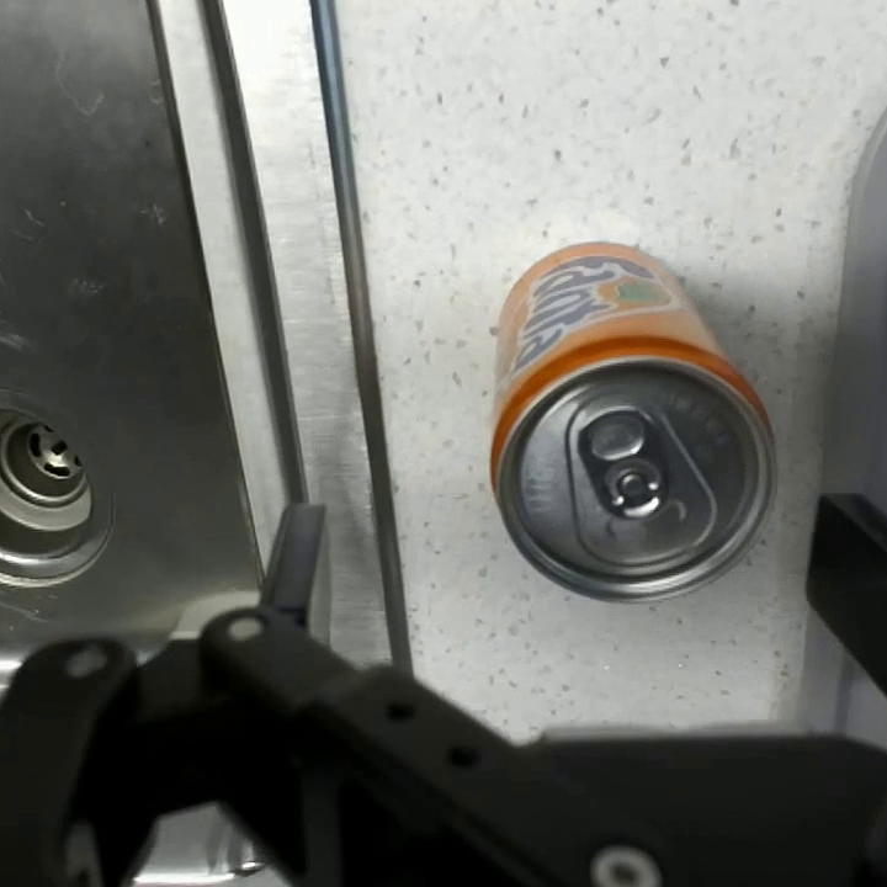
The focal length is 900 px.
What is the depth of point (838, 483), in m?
0.263
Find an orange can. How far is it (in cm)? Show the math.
Position in the image: (631, 429)
Edges: (494, 421), (768, 421)
Span in the image = 768 − 494 = 274 px
Physical span ≈ 5.1 cm
Depth = focal length × physical span / span in the image = 900 × 5.1 / 274 = 16.8 cm
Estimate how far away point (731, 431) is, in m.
0.172
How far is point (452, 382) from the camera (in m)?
0.283
